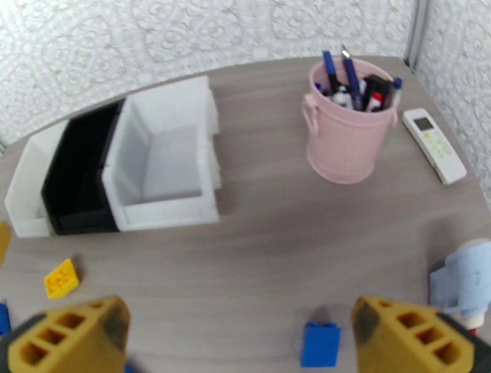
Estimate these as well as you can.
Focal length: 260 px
Question: To reach the blue brick at (321, 337), which way would the black bin at (72, 192) need to slide across the image, right or left? Return JSON.
Answer: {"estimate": "right"}

Question: With respect to the image's vertical axis, is the blue brick at (321, 337) displaced down or up from the black bin at (72, 192)? Return JSON.
Answer: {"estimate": "down"}

Question: In image coordinates, must the small yellow cube at (62, 280) move up or down to reach the black bin at (72, 192)? Return JSON.
Answer: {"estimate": "up"}

Question: Would the small yellow cube at (62, 280) require a move to the left to line up with the stationary gripper? Return JSON.
Answer: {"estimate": false}

Question: Is the blue brick at (321, 337) at a larger or smaller distance from the camera than the black bin at (72, 192)? Say farther or closer. Return JSON.
Answer: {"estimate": "closer"}

